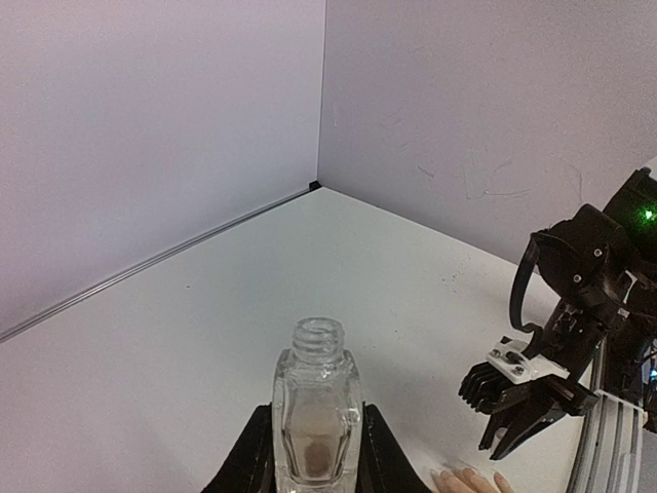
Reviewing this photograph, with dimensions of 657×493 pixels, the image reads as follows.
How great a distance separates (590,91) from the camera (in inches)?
17.86

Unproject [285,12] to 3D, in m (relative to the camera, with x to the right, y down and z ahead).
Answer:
(-0.074, -0.495, 0.651)

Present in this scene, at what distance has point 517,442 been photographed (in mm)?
246

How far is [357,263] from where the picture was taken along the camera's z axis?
62.2 centimetres

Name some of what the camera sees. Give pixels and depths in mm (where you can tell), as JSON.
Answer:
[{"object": "green light", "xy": [648, 214]}, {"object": "uncapped bottle", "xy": [316, 401], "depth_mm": 79}, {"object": "thin black cable", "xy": [516, 288]}, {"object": "white bracket", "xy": [510, 358], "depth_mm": 220}]

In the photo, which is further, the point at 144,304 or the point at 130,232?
the point at 130,232

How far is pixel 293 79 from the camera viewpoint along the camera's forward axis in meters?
0.750

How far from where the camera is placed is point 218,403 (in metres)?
0.364

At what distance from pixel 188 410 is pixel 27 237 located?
1.244ft

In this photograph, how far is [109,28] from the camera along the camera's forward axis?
15.91 inches

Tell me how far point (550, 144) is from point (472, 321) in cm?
36.7

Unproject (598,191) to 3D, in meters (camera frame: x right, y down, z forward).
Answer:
(0.521, -0.090, 0.505)

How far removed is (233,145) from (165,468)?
0.600 m

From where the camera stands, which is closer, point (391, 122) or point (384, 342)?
point (384, 342)

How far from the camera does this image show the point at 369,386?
0.397 m

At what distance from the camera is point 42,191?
423 millimetres

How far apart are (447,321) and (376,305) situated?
0.113 meters

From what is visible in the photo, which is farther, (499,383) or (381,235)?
(381,235)
